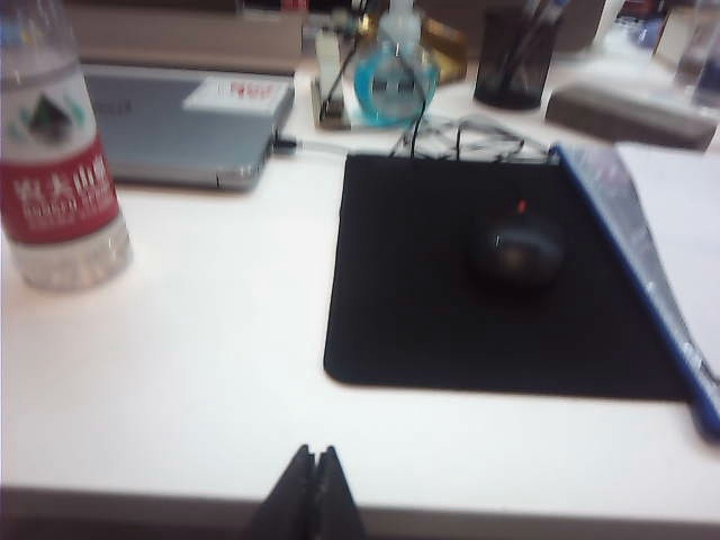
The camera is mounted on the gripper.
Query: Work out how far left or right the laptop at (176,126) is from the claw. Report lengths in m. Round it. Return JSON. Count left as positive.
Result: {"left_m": 0.17}
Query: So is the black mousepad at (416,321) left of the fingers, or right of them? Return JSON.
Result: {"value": "right"}
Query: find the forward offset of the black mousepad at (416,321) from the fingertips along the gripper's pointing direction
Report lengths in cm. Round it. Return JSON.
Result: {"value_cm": 17}
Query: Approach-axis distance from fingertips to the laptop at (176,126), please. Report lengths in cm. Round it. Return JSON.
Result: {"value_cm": 40}
